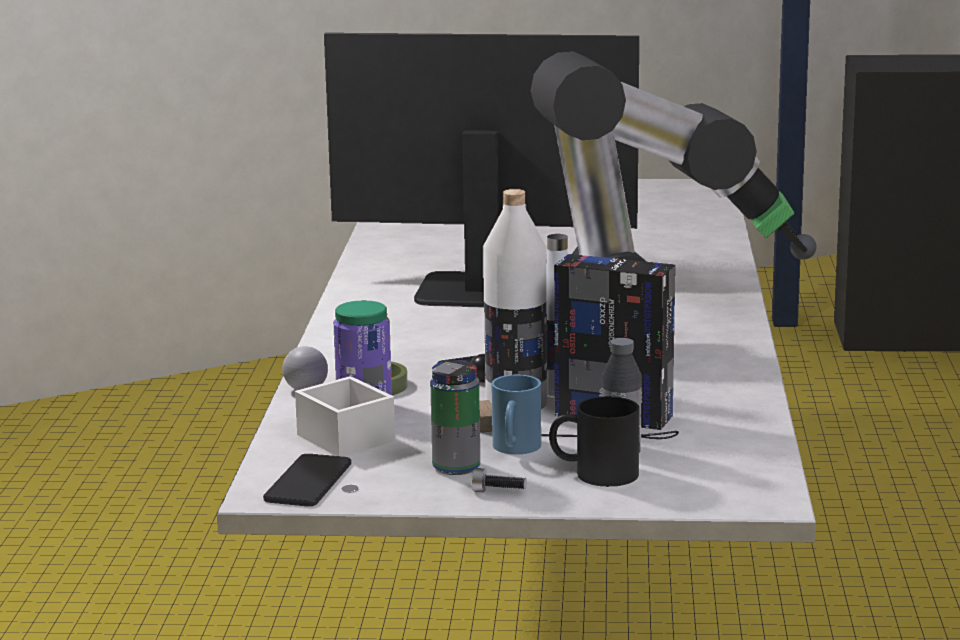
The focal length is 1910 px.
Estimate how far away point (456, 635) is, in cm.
383.9
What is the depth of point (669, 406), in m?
2.652
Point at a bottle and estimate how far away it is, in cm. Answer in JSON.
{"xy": [515, 297], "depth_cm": 263.9}
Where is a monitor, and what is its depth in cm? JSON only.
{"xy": [454, 136], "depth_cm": 315.2}
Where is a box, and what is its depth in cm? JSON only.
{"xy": [606, 315], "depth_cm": 260.4}
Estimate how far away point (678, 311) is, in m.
3.118
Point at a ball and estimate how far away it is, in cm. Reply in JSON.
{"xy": [807, 244], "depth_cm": 292.5}
